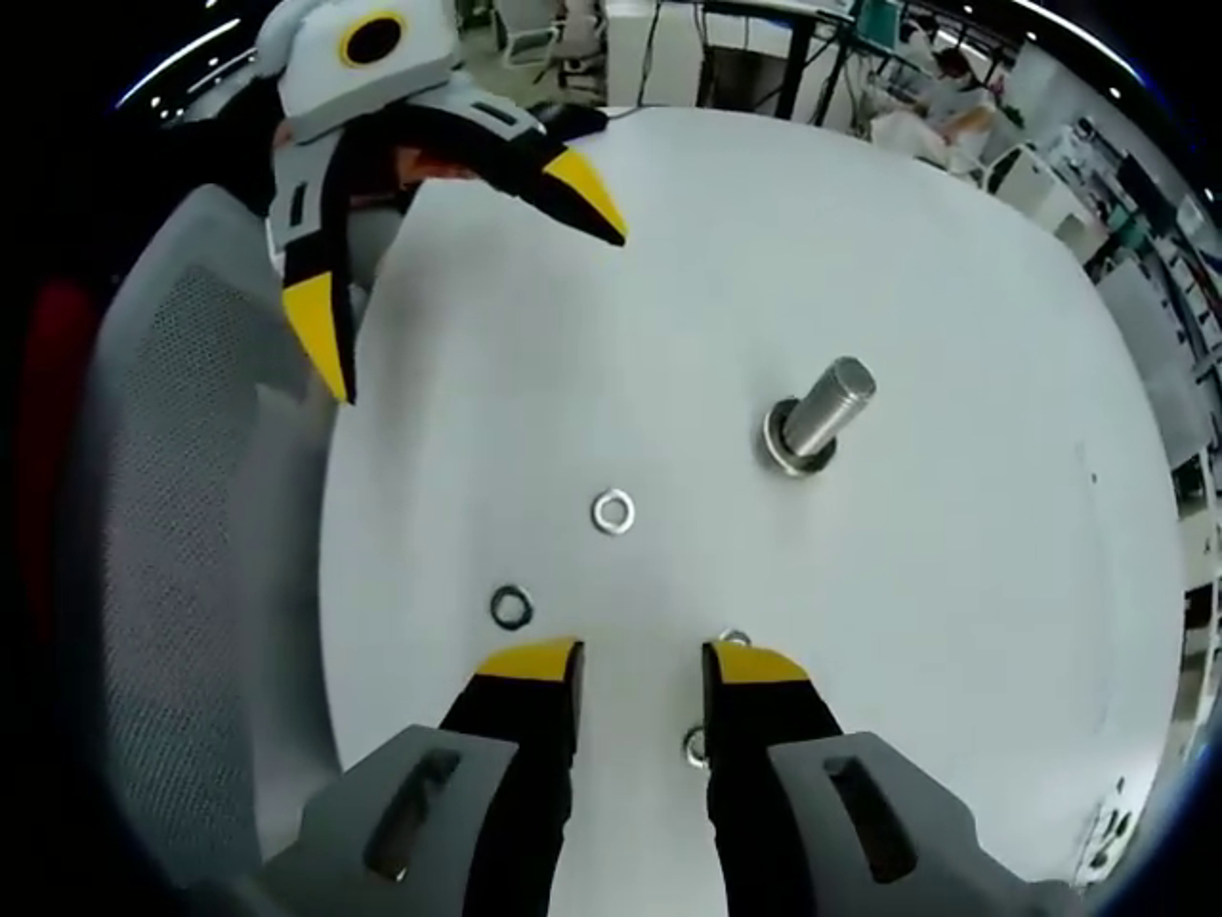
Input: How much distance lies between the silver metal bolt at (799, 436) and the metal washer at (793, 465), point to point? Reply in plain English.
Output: The silver metal bolt at (799, 436) and the metal washer at (793, 465) are 0.6 inches apart.
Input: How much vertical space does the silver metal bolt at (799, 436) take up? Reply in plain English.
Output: As it sits, the silver metal bolt at (799, 436) is 2.6 inches tall.
